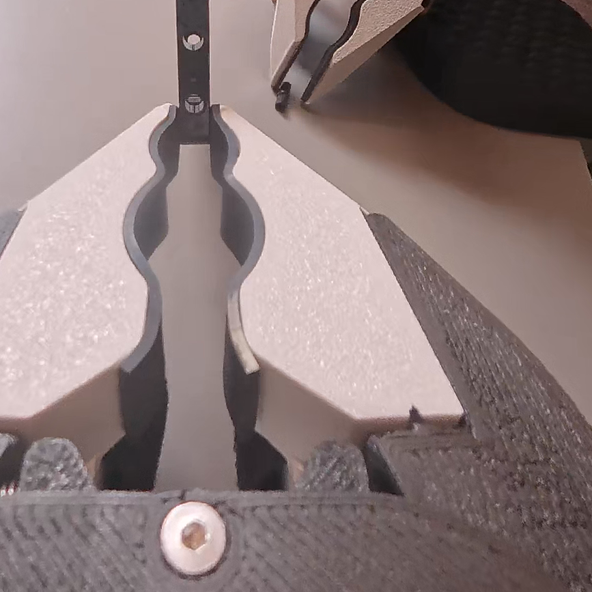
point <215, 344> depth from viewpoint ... 7in
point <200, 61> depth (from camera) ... 5in
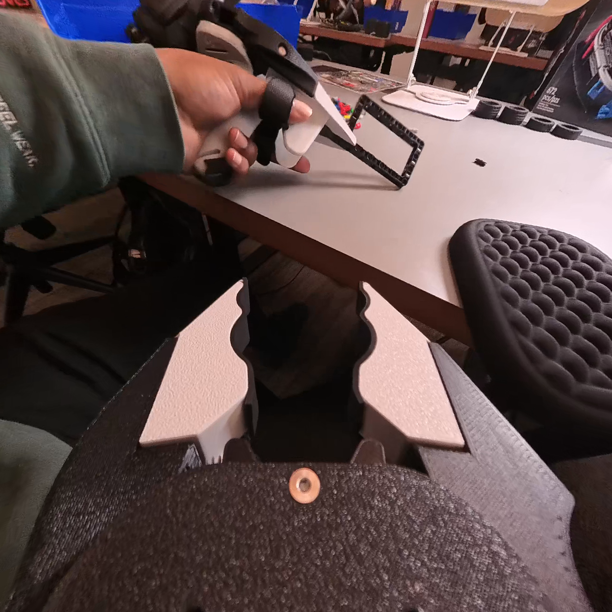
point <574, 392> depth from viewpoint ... 5in
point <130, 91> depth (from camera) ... 7in
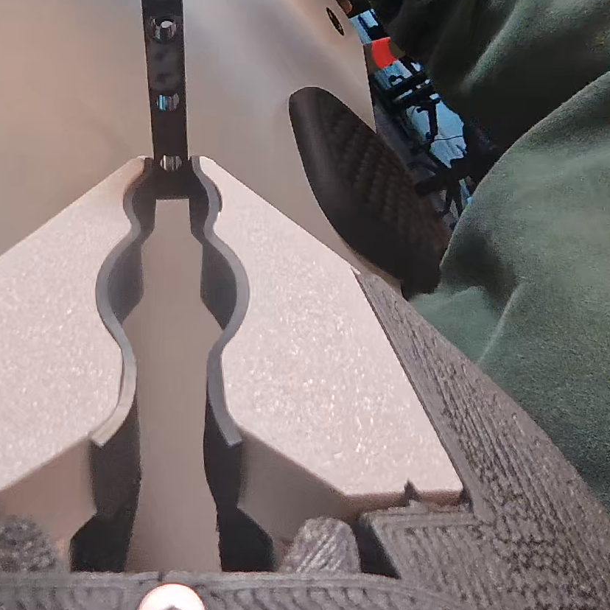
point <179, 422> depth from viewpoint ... 8in
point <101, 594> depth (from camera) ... 2in
